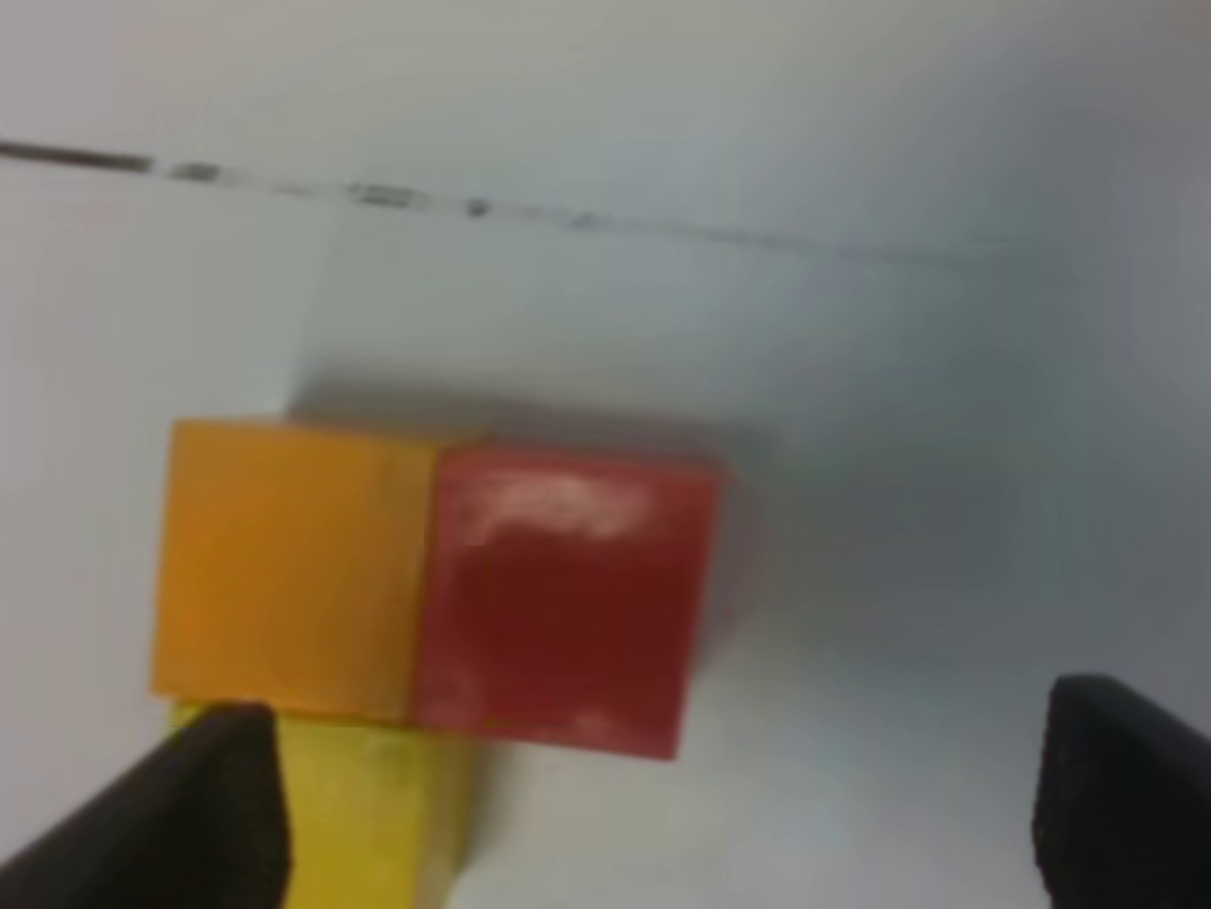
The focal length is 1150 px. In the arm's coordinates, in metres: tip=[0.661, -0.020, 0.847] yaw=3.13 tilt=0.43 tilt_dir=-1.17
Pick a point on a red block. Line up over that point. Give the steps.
Red block: at (570, 557)
Where the gripper would land: (667, 673)
Offset right in the image ≈ -0.013 m
Offset up in the image ≈ 0.016 m
Image right, in the arm's axes = (cos(yaw), sin(yaw)) = (cos(3.13), sin(3.13)) = (-1.000, 0.012)
Image up, in the arm's axes = (-sin(yaw), cos(yaw)) = (-0.012, -1.000)
Move = offset right · image right + offset up · image up = -0.013 · (-1.000, 0.012) + 0.016 · (-0.012, -1.000) = (0.013, -0.016) m
Goal = tip + move = (0.661, -0.020) + (0.013, -0.016) = (0.674, -0.036) m
Length of the move = √(0.013² + (-0.016)²) = 0.021 m
Already lined up (within 0.02 m)? 0.021 ≥ 0.02, so no
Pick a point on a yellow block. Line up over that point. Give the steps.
Yellow block: at (375, 794)
Where the gripper would land: (667, 673)
Offset right in the image ≈ -0.041 m
Offset up in the image ≈ -0.017 m
Image right, in the arm's axes = (cos(yaw), sin(yaw)) = (cos(3.13), sin(3.13)) = (-1.000, 0.012)
Image up, in the arm's axes = (-sin(yaw), cos(yaw)) = (-0.012, -1.000)
Move = offset right · image right + offset up · image up = -0.041 · (-1.000, 0.012) + (-0.017) · (-0.012, -1.000) = (0.041, 0.017) m
Goal = tip + move = (0.661, -0.020) + (0.041, 0.017) = (0.702, -0.003) m
Length of the move = √(0.041² + 0.017²) = 0.044 m
Already lined up (within 0.02 m)? 0.044 ≥ 0.02, so no
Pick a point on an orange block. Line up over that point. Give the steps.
Orange block: at (296, 525)
Where the gripper would land: (667, 673)
Offset right in the image ≈ -0.051 m
Offset up in the image ≈ 0.020 m
Image right, in the arm's axes = (cos(yaw), sin(yaw)) = (cos(3.13), sin(3.13)) = (-1.000, 0.012)
Image up, in the arm's axes = (-sin(yaw), cos(yaw)) = (-0.012, -1.000)
Move = offset right · image right + offset up · image up = -0.051 · (-1.000, 0.012) + 0.020 · (-0.012, -1.000) = (0.051, -0.021) m
Goal = tip + move = (0.661, -0.020) + (0.051, -0.021) = (0.712, -0.041) m
Length of the move = √(0.051² + (-0.021)²) = 0.055 m
Already lined up (within 0.02 m)? 0.055 ≥ 0.02, so no
